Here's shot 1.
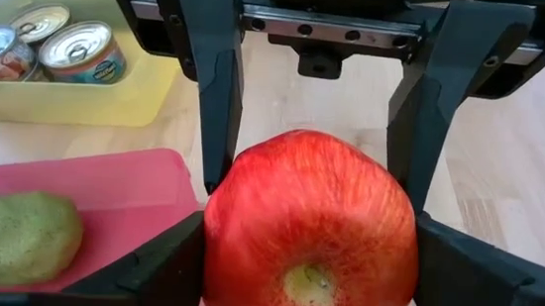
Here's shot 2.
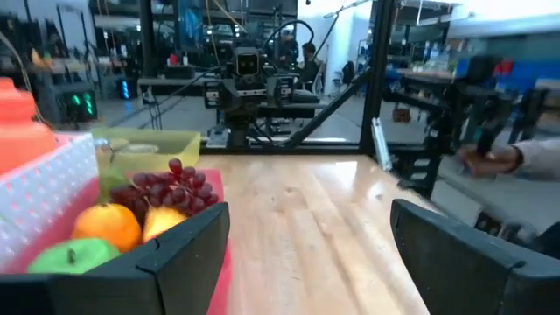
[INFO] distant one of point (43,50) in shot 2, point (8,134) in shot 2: Point (43,50) in shot 2.
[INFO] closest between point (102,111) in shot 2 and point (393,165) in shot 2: Point (393,165) in shot 2.
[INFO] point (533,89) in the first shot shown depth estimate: 30.6 centimeters.
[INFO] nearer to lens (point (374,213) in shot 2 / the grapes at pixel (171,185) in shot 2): The grapes at pixel (171,185) in shot 2.
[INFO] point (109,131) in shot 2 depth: 69.0 centimeters.
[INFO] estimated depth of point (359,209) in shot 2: 50.1 centimeters.
